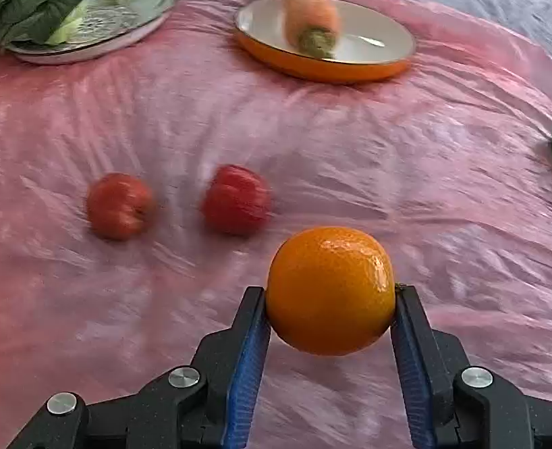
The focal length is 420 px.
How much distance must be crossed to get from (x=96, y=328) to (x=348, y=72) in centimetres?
25.4

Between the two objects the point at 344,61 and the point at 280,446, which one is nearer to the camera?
the point at 280,446

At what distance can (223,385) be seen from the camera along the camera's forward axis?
0.263 feet

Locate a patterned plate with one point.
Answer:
(101, 33)

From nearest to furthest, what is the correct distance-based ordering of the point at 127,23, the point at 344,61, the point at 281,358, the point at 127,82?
the point at 281,358
the point at 127,82
the point at 344,61
the point at 127,23

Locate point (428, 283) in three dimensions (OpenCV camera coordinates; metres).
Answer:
(0.073, 0.030, 0.191)

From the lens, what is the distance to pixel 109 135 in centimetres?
23.4

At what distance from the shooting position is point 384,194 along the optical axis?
0.225 meters

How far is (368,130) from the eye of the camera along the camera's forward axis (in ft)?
0.832

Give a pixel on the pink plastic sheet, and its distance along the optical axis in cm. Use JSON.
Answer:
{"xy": [425, 142], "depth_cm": 25.6}

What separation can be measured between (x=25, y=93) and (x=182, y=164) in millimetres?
141

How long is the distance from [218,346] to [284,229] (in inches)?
4.59

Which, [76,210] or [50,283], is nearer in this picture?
[50,283]

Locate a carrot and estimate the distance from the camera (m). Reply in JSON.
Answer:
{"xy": [313, 10], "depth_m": 0.305}

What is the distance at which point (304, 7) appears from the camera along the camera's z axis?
1.014ft

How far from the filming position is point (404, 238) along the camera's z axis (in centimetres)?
20.7

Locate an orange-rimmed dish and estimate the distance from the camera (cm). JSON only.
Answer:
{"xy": [370, 46], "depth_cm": 35.4}

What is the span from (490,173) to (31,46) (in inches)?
14.78

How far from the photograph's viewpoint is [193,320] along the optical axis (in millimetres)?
168

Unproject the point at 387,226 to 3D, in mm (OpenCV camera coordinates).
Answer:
(58, 1, 211)

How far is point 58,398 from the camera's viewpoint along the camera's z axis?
7.5 centimetres
